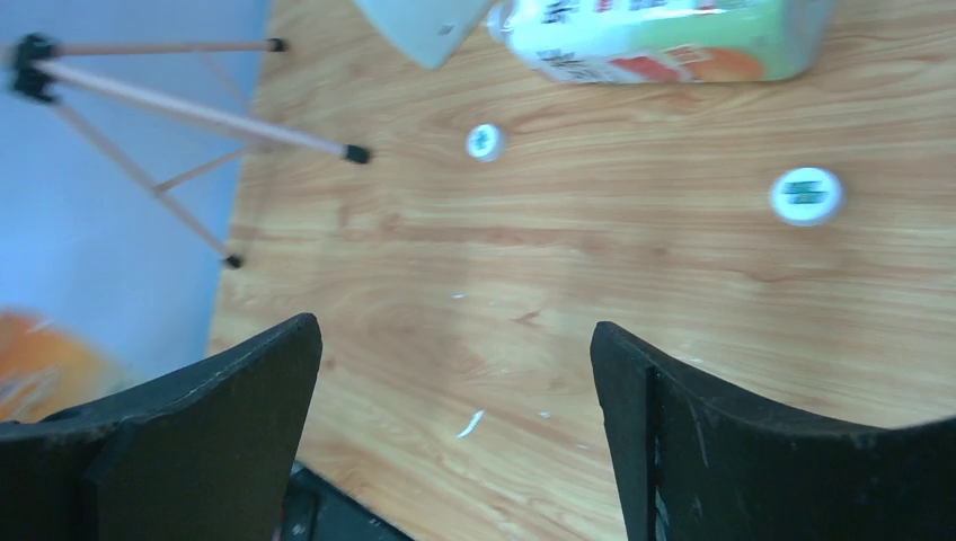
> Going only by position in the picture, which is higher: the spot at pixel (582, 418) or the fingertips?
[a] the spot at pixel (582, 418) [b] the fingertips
[b] the fingertips
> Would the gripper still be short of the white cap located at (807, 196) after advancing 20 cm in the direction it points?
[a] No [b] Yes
[a] No
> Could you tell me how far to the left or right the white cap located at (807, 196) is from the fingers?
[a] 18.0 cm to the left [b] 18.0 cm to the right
[b] 18.0 cm to the right
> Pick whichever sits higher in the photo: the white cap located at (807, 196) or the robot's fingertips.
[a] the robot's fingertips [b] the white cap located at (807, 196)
[b] the white cap located at (807, 196)
